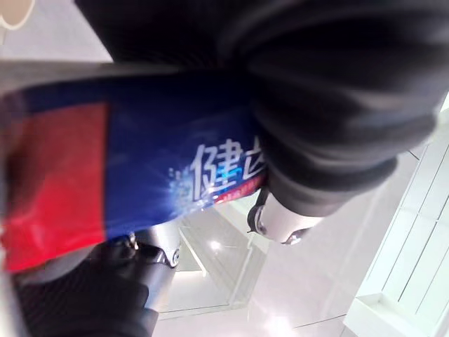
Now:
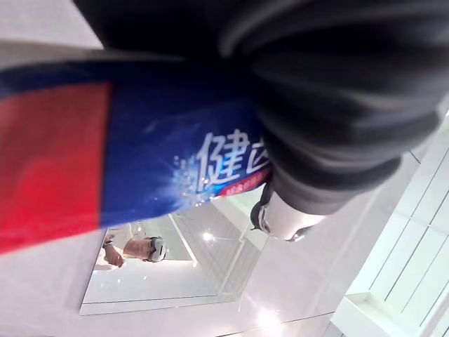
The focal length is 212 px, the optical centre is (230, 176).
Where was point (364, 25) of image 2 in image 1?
on the gripper
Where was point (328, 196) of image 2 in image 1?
on the gripper
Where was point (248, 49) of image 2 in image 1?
on the gripper
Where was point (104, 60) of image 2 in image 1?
on the gripper
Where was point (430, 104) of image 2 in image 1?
on the gripper
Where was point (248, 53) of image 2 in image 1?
on the gripper
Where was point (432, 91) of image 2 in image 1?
on the gripper
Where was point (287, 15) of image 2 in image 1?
on the gripper
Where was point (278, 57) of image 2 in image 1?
on the gripper
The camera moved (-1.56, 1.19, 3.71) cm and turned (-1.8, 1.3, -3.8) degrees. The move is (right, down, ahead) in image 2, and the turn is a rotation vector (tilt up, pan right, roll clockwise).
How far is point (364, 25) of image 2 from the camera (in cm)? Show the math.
Match in image 1: it moves with the camera, so can't triangulate
Depth by eye ~ 5.2 cm
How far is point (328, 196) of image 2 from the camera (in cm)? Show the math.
Match in image 1: it moves with the camera, so can't triangulate
Depth by eye ~ 11.4 cm
